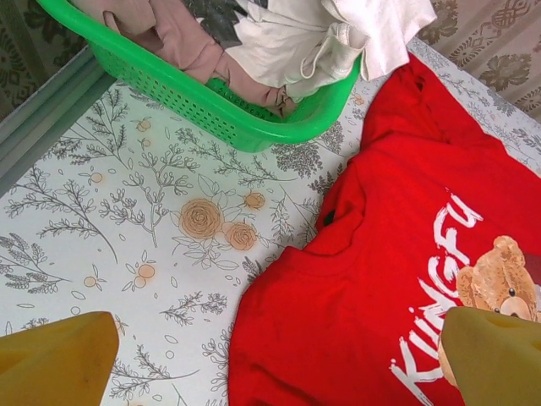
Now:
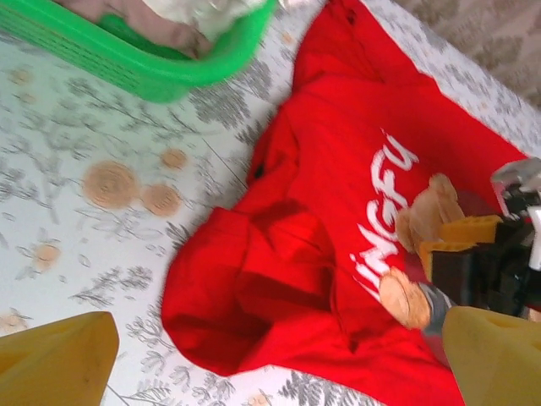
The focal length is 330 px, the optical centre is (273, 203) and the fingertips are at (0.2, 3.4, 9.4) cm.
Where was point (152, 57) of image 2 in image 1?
[253, 117]
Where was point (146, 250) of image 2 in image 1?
[224, 279]
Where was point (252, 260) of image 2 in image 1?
[317, 299]
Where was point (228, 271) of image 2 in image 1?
[295, 306]
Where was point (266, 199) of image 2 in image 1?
[333, 244]
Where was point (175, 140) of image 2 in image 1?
[257, 185]
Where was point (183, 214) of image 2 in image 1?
[258, 250]
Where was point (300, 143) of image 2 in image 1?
[367, 195]
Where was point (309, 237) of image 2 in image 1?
[371, 284]
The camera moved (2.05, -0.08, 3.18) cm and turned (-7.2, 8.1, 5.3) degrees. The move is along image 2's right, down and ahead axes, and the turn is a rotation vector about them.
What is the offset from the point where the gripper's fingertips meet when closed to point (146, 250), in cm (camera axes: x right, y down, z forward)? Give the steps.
In image 1: (224, 279)
Lens distortion: small
With the camera's turn undone = (224, 279) rotated by (7.2, -8.1, -5.3) degrees = (182, 244)
Parallax in x = 182 - 146 = 36 px
Pixels from centre = 182 - 273 = -91 px
Depth = (focal length × move right - pixels from centre × move ahead) / parallax = (330 × 2.05 - (-91) × 3.18) / 36 = (676.5 - (-289.38)) / 36 = 965.88 / 36 = 26.8 cm
Right of the camera = (x - centre x) × depth / focal length = (146 - 273) × 26.8 / 330 = -10.3 cm
Down from the camera = (y - centre y) × depth / focal length = (250 - 203) × 26.8 / 330 = 3.8 cm
Offset = (right, down, depth) - fingertips = (-10.3, 3.8, 26.8) - (0.2, 3.4, 9.4) = (-10.5, 0.4, 17.4) cm
Between the fingers? no
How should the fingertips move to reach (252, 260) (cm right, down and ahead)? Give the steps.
In image 1: (317, 299)
Lens distortion: small
With the camera's turn undone = (317, 299) rotated by (7.2, -8.1, -5.3) degrees = (276, 252)
Parallax in x = 276 - 252 = 24 px
Pixels from centre = 276 - 273 = 3 px
Depth = (focal length × move right - pixels from centre × move ahead) / parallax = (330 × 2.05 - 3 × 3.18) / 24 = (676.5 - 9.54) / 24 = 666.96 / 24 = 27.8 cm
Right of the camera = (x - centre x) × depth / focal length = (252 - 273) × 27.8 / 330 = -1.8 cm
Down from the camera = (y - centre y) × depth / focal length = (260 - 203) × 27.8 / 330 = 4.8 cm
Offset = (right, down, depth) - fingertips = (-1.8, 4.8, 27.8) - (0.2, 3.4, 9.4) = (-2.0, 1.4, 18.4) cm
Between the fingers? no
